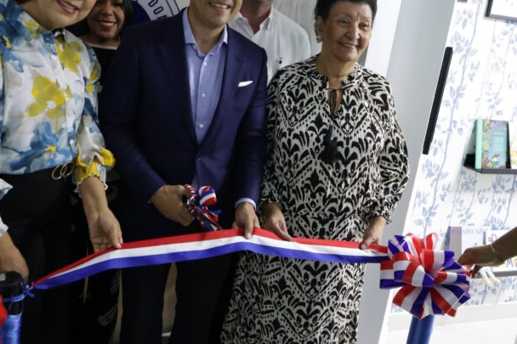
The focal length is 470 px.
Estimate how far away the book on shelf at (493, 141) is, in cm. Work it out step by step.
Opposite edges: (491, 119), (491, 171)
Actual span ≈ 28.9 cm
Span in pixels = 171 − 119 = 52 px
Depth = focal length × actual span / span in pixels = 470 × 28.9 / 52 = 261.2 cm
